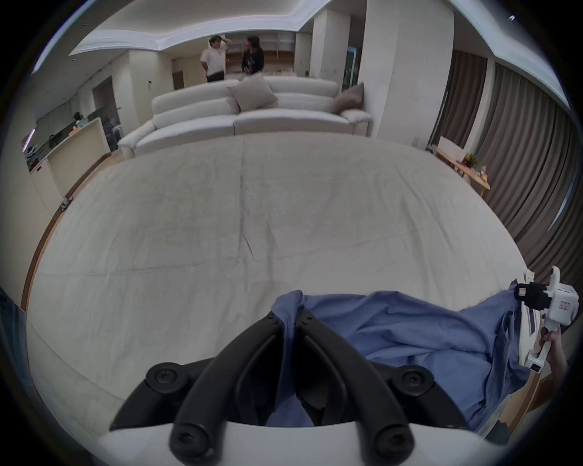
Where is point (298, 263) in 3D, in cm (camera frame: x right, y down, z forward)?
(0.9, 4.1, 23.9)

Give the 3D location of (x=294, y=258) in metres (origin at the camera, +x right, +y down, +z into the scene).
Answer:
(0.004, 0.035, 0.243)

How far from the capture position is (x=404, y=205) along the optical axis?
13.81 inches

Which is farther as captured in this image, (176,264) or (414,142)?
(414,142)

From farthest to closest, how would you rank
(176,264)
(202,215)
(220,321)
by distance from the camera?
(202,215) → (176,264) → (220,321)

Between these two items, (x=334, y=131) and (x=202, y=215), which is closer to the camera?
(x=202, y=215)

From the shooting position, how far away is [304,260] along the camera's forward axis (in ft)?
0.794

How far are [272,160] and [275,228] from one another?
254mm

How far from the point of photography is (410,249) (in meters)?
0.265

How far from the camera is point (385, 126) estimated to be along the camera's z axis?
129.7 centimetres

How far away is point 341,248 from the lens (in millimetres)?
260

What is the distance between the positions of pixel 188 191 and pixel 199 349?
1.062 ft

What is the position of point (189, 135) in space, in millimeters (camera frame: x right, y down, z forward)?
(-943, -910, 1245)

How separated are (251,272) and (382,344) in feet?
0.609

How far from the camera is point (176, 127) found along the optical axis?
1327 millimetres

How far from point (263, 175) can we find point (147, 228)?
0.281 metres

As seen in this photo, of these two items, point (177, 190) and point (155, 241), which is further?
point (177, 190)

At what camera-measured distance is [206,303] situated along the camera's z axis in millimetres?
190

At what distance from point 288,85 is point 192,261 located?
7.132 ft

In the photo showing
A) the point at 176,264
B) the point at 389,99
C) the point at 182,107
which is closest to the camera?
the point at 176,264

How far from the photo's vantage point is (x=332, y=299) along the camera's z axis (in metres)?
0.174

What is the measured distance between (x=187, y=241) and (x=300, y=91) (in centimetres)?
215.0

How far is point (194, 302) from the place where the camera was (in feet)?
0.617
